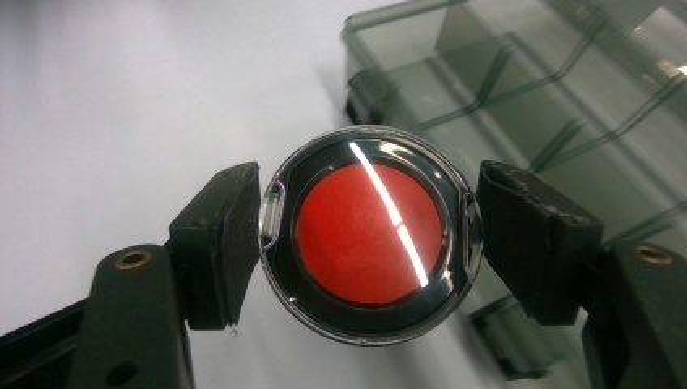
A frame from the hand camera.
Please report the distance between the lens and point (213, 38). About 22.5 centimetres.
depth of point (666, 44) That's 23.4 centimetres.
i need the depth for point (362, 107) Depth: 16.7 centimetres.
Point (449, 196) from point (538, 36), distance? Looks like 19.5 centimetres.
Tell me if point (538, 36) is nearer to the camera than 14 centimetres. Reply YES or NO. NO.
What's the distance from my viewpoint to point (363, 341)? Close to 8.5 centimetres.
